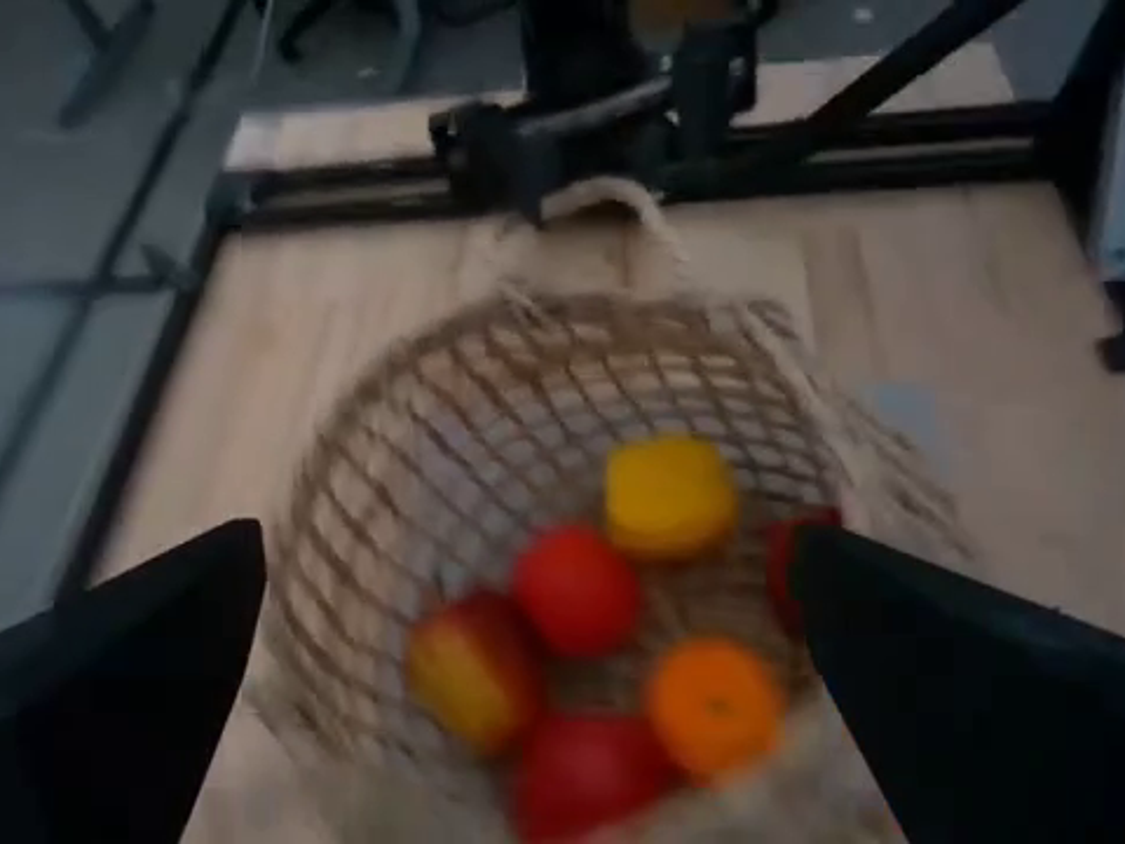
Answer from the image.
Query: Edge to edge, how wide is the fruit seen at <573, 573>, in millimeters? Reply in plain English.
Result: Side to side, the width of the fruit seen at <573, 573> is about 62 millimetres.
